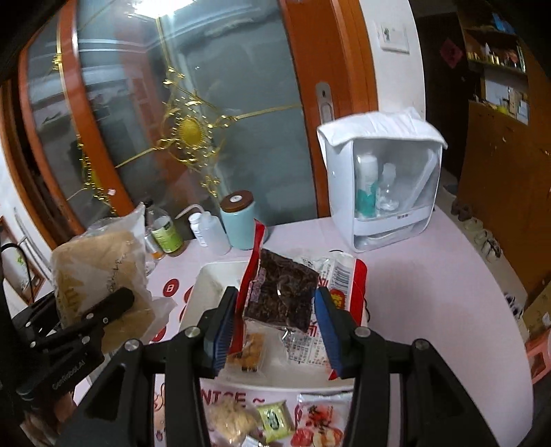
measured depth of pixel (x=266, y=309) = 105 millimeters
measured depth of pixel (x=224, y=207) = 497 millimeters
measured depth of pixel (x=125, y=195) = 547 millimeters
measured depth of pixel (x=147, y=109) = 405 millimeters
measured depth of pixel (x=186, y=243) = 633 millimeters
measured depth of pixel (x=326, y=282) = 131 millimeters
